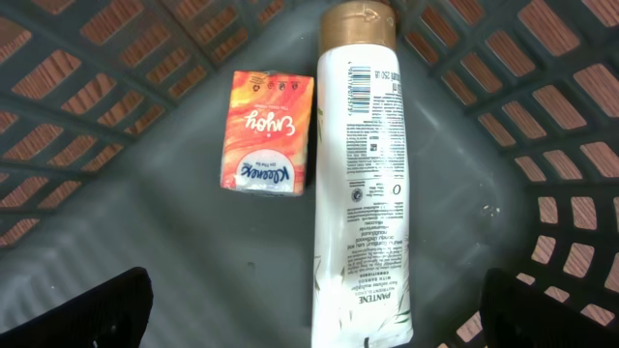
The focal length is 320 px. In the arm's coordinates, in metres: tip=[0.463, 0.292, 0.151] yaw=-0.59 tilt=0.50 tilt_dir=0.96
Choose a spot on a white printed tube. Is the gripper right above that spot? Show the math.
White printed tube: pixel (362, 285)
Where the gripper would land: (307, 231)
Gap right in the picture: about 0.033 m
Gap up in the picture: about -0.028 m
Picture right, in the arm's axes = (cos(yaw), sin(yaw)) = (cos(-0.59), sin(-0.59)) = (0.831, -0.556)
Picture up, in the arm's axes = (-sin(yaw), cos(yaw)) = (0.556, 0.831)
Move = gap right * picture right + gap up * picture up = 0.033 * (0.831, -0.556) + (-0.028) * (0.556, 0.831) = (0.012, -0.042) m
Target = tip + move = (0.463, 0.292) + (0.012, -0.042) = (0.475, 0.250) m
Distance to move = sqrt(0.012^2 + (-0.042)^2) = 0.044 m
Lined up (within 0.02 m)? 0.044 >= 0.02, so no
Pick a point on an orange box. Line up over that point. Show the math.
Orange box: pixel (265, 143)
Where the gripper would land: (307, 231)
Gap right in the picture: about -0.026 m
Gap up in the picture: about 0.057 m
Picture right, in the arm's axes = (cos(yaw), sin(yaw)) = (cos(-0.59), sin(-0.59)) = (0.831, -0.556)
Picture up, in the arm's axes = (-sin(yaw), cos(yaw)) = (0.556, 0.831)
Move = gap right * picture right + gap up * picture up = -0.026 * (0.831, -0.556) + 0.057 * (0.556, 0.831) = (0.010, 0.062) m
Target = tip + move = (0.463, 0.292) + (0.010, 0.062) = (0.473, 0.354) m
Distance to move = sqrt(0.010^2 + 0.062^2) = 0.063 m
Lined up to begin with (within 0.02 m)? 0.063 >= 0.02, so no
